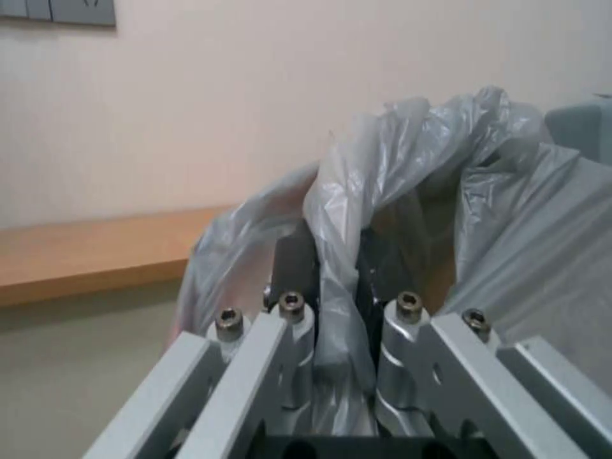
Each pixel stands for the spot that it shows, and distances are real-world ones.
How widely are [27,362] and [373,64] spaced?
653mm

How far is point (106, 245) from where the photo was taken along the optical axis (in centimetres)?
36.9

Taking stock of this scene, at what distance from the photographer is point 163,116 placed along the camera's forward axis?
1.826 ft

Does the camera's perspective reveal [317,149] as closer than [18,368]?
No

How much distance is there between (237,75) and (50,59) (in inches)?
11.74

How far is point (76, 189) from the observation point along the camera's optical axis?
20.65 inches

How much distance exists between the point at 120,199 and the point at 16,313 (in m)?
0.347

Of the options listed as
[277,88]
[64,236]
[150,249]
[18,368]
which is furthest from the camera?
[277,88]

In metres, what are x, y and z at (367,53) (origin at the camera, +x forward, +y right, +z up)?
(0.659, 0.130, 0.281)

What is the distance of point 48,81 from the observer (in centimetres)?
50.2

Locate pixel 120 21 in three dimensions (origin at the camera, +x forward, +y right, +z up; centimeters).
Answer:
(52.6, -31.7, 26.7)

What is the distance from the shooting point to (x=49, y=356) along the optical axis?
0.242 m

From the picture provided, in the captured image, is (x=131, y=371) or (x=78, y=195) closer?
(x=131, y=371)

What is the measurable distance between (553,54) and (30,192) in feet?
3.835

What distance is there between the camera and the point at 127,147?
54.3 centimetres

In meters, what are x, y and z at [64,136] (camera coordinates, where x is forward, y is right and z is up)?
(0.514, -0.402, 0.117)

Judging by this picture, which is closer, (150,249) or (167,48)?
(150,249)

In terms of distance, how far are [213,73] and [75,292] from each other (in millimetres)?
430

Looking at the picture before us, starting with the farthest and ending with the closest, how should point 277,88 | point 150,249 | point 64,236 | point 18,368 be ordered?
1. point 277,88
2. point 64,236
3. point 150,249
4. point 18,368

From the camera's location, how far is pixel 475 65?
0.737 meters

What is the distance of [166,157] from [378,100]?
1.449ft

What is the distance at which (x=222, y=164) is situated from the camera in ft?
1.948

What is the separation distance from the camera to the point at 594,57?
84.1 centimetres
